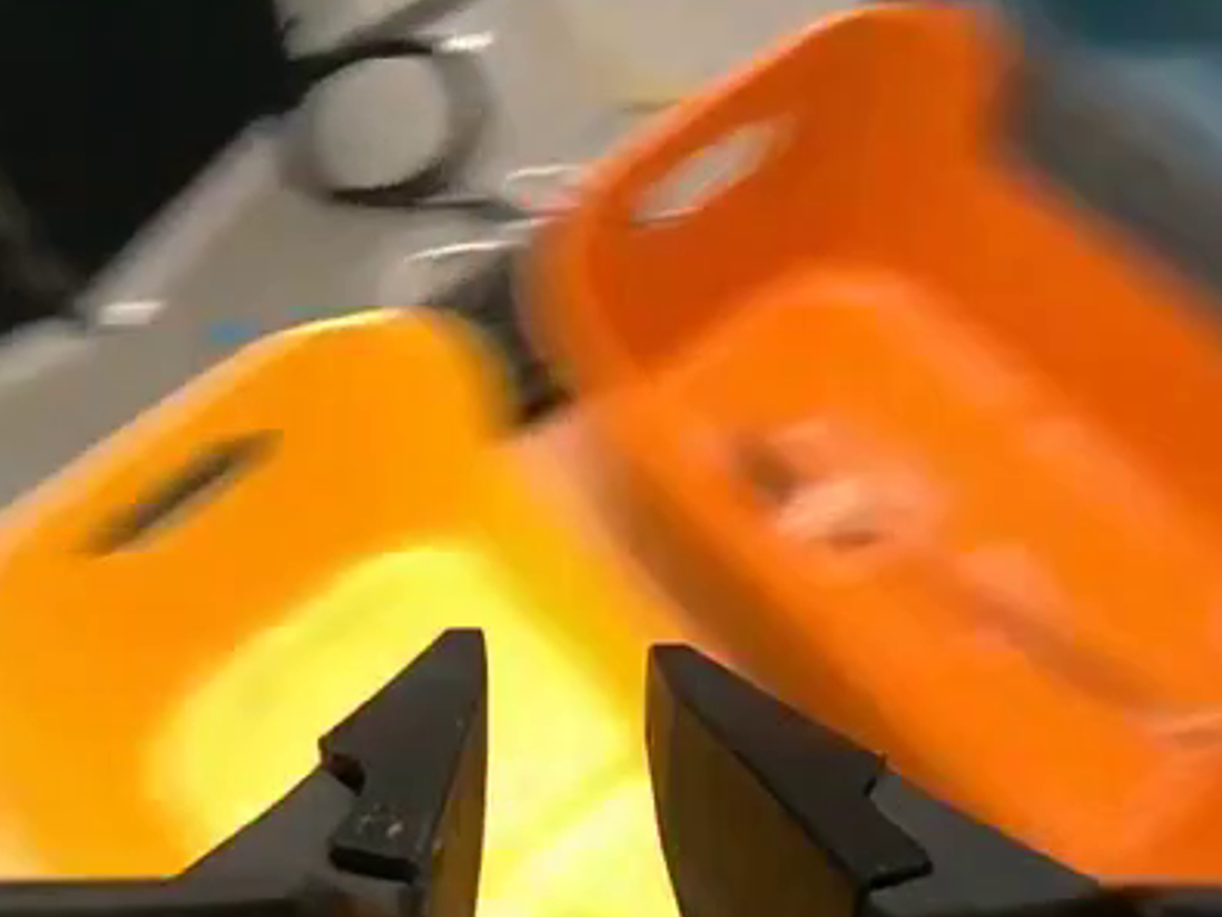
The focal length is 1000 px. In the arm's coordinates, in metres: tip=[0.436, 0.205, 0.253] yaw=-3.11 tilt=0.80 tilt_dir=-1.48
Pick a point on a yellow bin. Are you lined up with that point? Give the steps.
Yellow bin: pixel (270, 582)
Spot straight below the gripper: (573, 908)
Gap right in the picture: about -0.105 m
Gap up in the picture: about 0.108 m
Picture right, in the arm's axes = (cos(yaw), sin(yaw)) = (cos(-3.11), sin(-3.11)) = (-1.000, -0.032)
Picture up, in the arm's axes = (-sin(yaw), cos(yaw)) = (0.032, -1.000)
Move = gap right * picture right + gap up * picture up = -0.105 * (-1.000, -0.032) + 0.108 * (0.032, -1.000) = (0.108, -0.105) m
Target = tip + move = (0.436, 0.205) + (0.108, -0.105) = (0.544, 0.100) m
Length of the move = sqrt(0.108^2 + (-0.105)^2) = 0.151 m
Lined up (within 0.02 m)? 0.151 >= 0.02, so no
